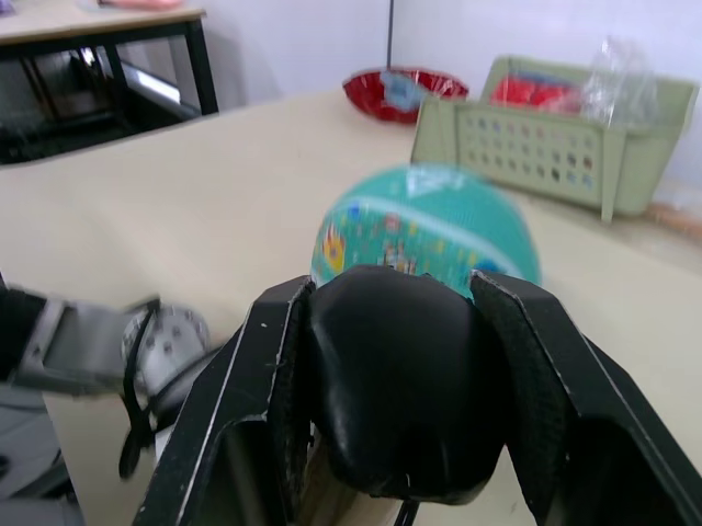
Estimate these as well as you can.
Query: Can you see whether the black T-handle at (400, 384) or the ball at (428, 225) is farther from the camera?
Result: ball
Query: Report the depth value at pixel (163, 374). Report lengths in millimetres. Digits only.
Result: 269
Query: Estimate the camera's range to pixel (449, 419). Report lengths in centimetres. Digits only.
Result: 6.4
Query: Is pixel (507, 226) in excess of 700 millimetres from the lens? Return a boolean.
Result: False
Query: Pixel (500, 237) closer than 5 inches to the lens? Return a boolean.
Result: False
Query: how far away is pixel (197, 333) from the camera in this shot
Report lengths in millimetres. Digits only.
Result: 290
